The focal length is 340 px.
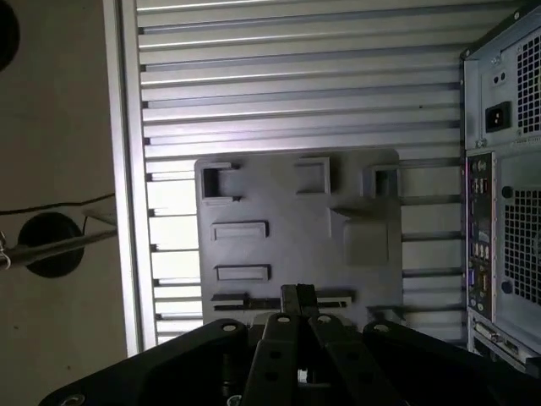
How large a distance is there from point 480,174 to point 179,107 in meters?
0.313

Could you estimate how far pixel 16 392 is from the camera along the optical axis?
4.007ft

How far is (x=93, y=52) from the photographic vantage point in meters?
1.125

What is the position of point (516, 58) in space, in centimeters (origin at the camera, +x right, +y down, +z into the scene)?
(20.9, -12.6, 28.1)

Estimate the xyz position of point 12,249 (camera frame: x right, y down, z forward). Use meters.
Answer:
(-0.368, 0.062, 0.470)

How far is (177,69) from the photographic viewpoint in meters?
0.361

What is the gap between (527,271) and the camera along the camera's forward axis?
0.260 m

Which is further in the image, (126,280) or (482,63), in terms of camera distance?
(126,280)

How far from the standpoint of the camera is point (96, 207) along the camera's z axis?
1161mm

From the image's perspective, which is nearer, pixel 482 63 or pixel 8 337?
pixel 482 63

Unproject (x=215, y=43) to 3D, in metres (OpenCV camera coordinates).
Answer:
(-0.060, -0.175, 0.357)

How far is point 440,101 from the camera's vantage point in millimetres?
347

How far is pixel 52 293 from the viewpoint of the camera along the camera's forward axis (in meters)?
1.187

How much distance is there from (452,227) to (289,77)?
0.776 ft

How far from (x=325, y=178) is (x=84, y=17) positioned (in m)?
1.221

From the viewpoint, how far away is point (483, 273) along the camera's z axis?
313 millimetres

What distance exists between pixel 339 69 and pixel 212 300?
0.275 m

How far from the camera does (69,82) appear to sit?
3.734 ft

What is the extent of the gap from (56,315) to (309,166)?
1.252m

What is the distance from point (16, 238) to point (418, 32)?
1.398 m

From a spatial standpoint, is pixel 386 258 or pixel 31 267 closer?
pixel 386 258

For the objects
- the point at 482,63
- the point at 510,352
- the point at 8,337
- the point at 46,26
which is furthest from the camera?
the point at 8,337

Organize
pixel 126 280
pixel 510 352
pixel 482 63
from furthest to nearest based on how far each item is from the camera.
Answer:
1. pixel 126 280
2. pixel 482 63
3. pixel 510 352
